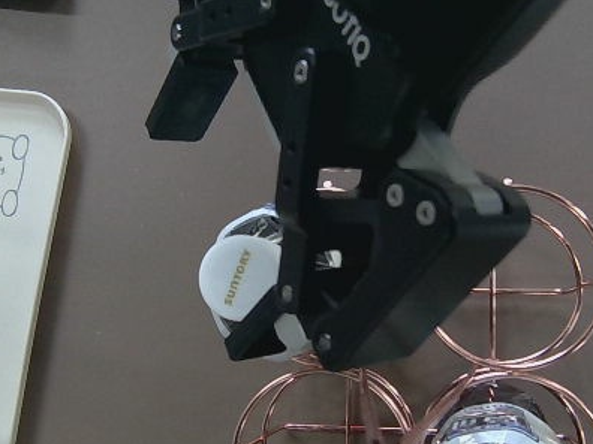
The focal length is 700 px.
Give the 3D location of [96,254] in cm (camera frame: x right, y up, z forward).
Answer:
(-13.7, -2.3, 48.4)

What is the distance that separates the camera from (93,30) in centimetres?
51.8

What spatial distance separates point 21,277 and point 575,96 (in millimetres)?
391

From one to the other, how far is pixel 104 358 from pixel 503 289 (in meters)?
0.27

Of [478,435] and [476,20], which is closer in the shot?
[476,20]

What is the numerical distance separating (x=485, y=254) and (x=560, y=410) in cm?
29.4

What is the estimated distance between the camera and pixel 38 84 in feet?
1.70

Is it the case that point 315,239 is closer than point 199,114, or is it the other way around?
point 315,239

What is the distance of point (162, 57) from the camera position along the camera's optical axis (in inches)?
19.84

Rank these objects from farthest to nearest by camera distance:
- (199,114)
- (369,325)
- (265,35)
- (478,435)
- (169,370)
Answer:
(169,370) > (478,435) > (199,114) > (265,35) > (369,325)

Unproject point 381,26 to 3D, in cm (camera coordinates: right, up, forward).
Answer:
(1.9, 4.4, 15.9)

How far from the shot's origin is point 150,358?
463 mm

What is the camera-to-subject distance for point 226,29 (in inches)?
8.13

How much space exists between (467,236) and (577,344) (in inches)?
11.69

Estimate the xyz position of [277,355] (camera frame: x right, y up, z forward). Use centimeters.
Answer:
(-0.6, -4.4, 22.8)

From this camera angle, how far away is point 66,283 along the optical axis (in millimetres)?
483

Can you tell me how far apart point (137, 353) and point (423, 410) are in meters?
0.19

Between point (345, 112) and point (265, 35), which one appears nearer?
point (345, 112)

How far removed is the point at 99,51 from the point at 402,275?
0.41 metres

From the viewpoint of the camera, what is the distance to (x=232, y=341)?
22.6 cm

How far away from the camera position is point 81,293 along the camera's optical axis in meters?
0.48

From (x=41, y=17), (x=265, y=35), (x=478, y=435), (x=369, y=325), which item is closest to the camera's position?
(x=369, y=325)

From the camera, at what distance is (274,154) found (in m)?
0.48
